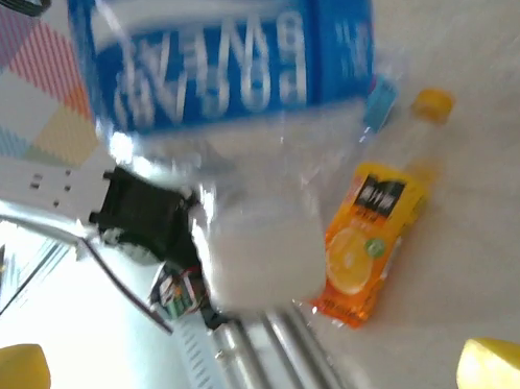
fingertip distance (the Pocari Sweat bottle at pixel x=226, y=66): 2.5in
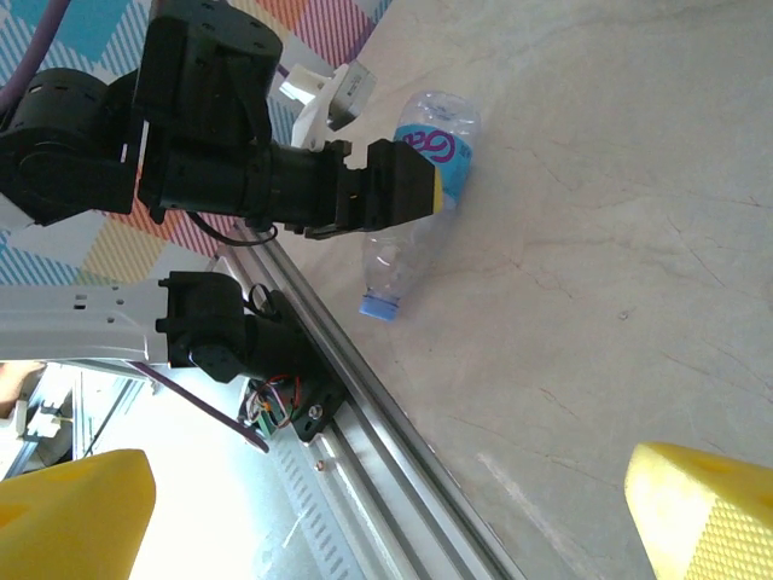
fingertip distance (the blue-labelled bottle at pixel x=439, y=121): 14.4in
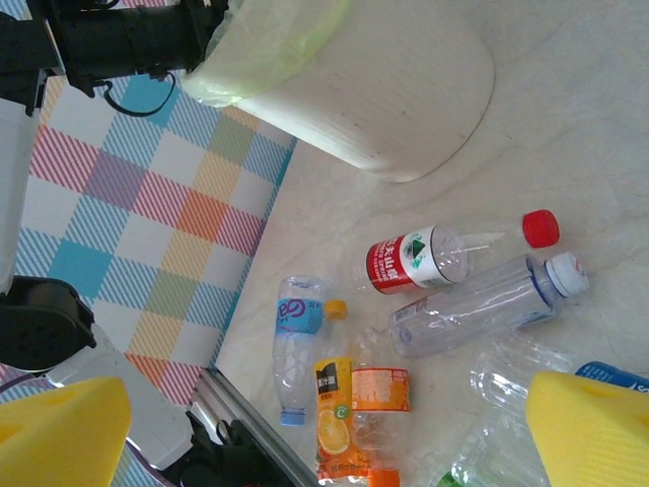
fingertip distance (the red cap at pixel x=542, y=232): 12.0in
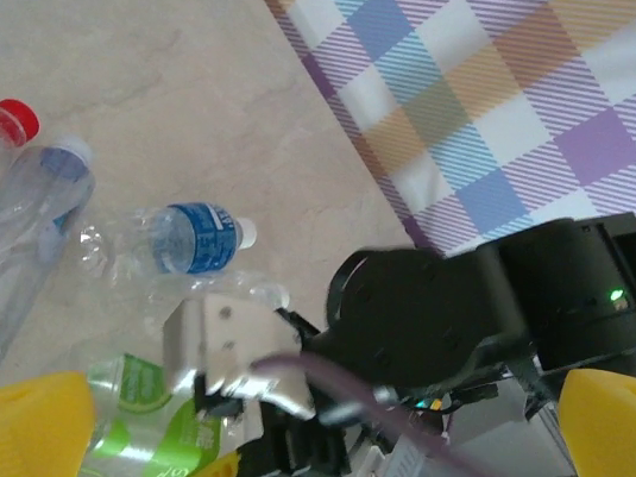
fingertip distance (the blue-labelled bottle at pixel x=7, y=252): 10.7in
